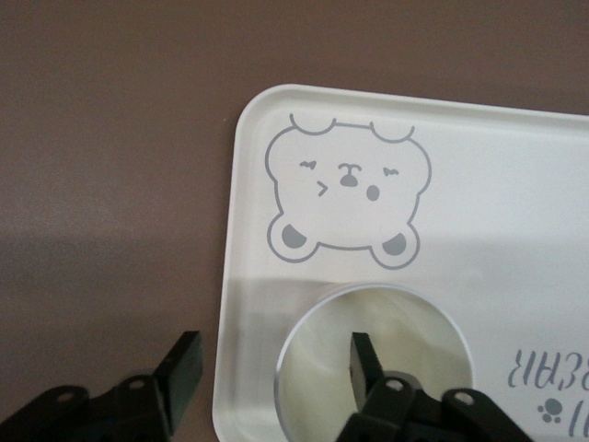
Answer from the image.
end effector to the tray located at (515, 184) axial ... 7.3 centimeters
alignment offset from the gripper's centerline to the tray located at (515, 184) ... Right 15.2 centimeters and up 8.2 centimeters
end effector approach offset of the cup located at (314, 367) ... 4.0 centimeters
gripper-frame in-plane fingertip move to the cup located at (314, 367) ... Right 2.0 centimeters and down 2.4 centimeters
